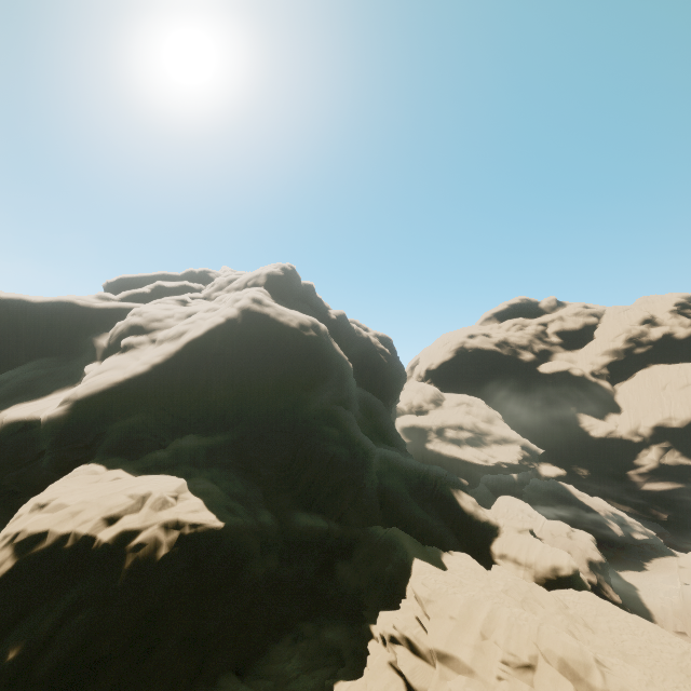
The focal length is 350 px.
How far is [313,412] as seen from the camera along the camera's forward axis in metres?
31.5

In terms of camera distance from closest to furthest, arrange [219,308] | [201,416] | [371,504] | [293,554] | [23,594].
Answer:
1. [23,594]
2. [293,554]
3. [201,416]
4. [371,504]
5. [219,308]

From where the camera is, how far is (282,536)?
66.8 ft

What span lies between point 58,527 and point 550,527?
5753cm

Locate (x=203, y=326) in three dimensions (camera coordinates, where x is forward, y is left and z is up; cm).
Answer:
(2891, 1188, 158)

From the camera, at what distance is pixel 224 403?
27.3 metres

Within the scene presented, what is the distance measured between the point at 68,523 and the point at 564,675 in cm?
1909

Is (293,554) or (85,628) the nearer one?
(85,628)

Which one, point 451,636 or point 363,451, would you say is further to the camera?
point 363,451

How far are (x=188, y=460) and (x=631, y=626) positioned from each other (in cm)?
2788

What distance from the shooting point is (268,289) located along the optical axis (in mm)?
41344

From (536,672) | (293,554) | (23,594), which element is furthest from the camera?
(293,554)

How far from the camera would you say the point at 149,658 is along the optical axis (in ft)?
41.7

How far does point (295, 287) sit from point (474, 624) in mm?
42697

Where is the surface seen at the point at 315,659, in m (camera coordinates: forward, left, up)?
(15.12, 1.30, -13.73)

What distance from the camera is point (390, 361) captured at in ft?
192

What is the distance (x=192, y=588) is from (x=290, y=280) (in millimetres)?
38028

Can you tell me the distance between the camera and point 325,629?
55.0ft

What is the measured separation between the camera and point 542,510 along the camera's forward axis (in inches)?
2672

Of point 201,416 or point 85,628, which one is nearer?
point 85,628

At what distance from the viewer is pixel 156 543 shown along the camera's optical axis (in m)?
14.1

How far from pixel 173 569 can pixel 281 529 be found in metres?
7.90

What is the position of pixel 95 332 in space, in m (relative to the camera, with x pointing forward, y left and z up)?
(34.12, 24.69, 1.33)
